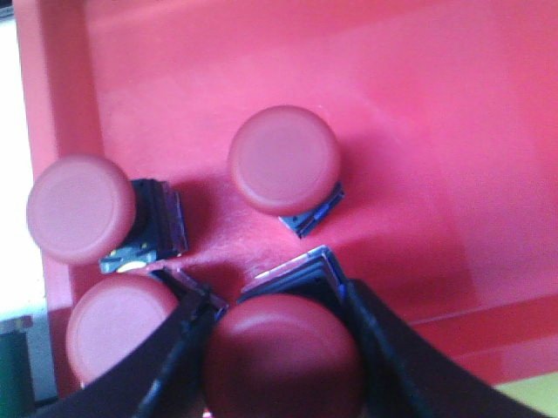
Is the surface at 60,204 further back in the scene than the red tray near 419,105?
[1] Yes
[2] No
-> [2] No
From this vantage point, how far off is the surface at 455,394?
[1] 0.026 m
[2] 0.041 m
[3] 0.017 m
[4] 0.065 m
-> [4] 0.065 m
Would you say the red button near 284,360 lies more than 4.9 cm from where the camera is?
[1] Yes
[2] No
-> [1] Yes
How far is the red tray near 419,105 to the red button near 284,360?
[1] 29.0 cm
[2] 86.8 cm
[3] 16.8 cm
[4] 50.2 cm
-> [3] 16.8 cm
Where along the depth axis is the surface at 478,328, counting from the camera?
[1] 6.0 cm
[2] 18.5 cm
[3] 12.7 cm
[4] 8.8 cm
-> [2] 18.5 cm
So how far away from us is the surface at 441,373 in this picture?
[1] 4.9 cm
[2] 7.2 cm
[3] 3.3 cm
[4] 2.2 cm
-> [2] 7.2 cm
